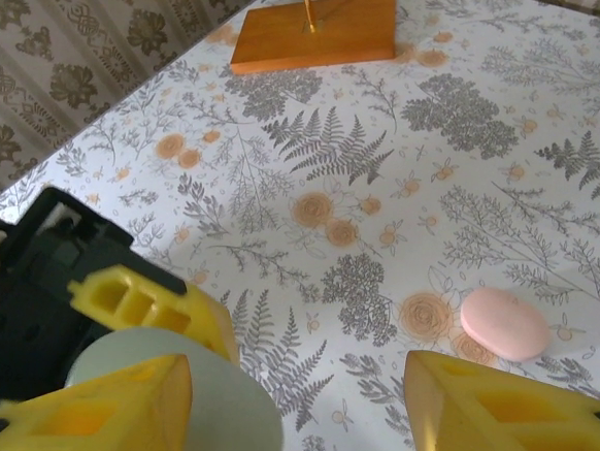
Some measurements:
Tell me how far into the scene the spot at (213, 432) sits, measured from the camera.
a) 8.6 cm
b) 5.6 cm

a) 8.6 cm

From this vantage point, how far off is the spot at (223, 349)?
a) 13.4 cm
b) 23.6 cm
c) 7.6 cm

a) 13.4 cm

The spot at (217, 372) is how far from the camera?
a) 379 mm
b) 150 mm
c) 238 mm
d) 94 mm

d) 94 mm

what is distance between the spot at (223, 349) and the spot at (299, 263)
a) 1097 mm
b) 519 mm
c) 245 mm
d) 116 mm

c) 245 mm

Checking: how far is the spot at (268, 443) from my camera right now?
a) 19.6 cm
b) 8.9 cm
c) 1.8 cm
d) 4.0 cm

b) 8.9 cm

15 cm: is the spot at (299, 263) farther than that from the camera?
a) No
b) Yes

b) Yes

